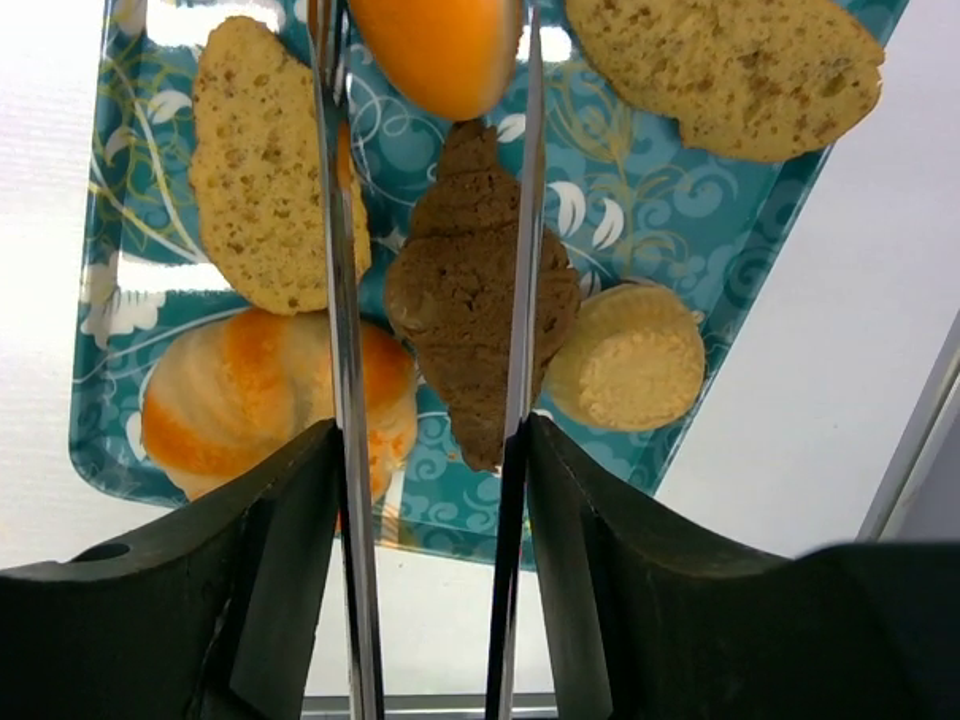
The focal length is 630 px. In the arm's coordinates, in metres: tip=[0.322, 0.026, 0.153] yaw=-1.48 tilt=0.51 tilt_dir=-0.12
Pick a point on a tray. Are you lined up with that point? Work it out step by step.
Tray: pixel (640, 205)
Spot straight below the gripper: (415, 320)
Gap right in the picture ~ 0.095 m
Gap up in the picture ~ 0.030 m
Picture right, in the arm's axes = (cos(yaw), sin(yaw)) = (cos(-1.48), sin(-1.48)) = (0.091, -0.996)
Picture up, in the arm's axes = (-sin(yaw), cos(yaw)) = (0.996, 0.091)
Move = gap right * picture right + gap up * picture up = 0.095 * (0.091, -0.996) + 0.030 * (0.996, 0.091) = (0.039, -0.092) m
Goal = tip + move = (0.322, 0.026) + (0.039, -0.092) = (0.361, -0.066) m
Distance to move = sqrt(0.039**2 + (-0.092)**2) = 0.100 m
Lined up (within 0.02 m)? 0.100 >= 0.02, so no
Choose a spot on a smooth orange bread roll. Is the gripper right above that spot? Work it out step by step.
Smooth orange bread roll: pixel (241, 382)
Spot straight below the gripper: (415, 320)
Gap right in the picture ~ -0.064 m
Gap up in the picture ~ -0.023 m
Picture right, in the arm's axes = (cos(yaw), sin(yaw)) = (cos(-1.48), sin(-1.48)) = (0.091, -0.996)
Picture up, in the arm's axes = (-sin(yaw), cos(yaw)) = (0.996, 0.091)
Move = gap right * picture right + gap up * picture up = -0.064 * (0.091, -0.996) + (-0.023) * (0.996, 0.091) = (-0.029, 0.062) m
Goal = tip + move = (0.322, 0.026) + (-0.029, 0.062) = (0.293, 0.088) m
Distance to move = sqrt((-0.029)**2 + 0.062**2) = 0.068 m
Lined up (within 0.02 m)? 0.068 >= 0.02, so no
